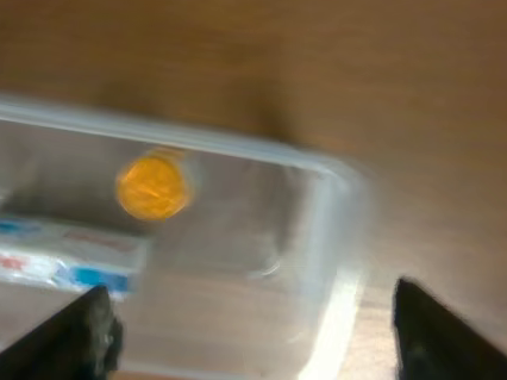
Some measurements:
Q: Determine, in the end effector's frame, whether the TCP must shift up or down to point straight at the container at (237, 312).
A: Down.
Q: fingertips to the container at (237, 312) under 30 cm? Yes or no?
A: Yes.
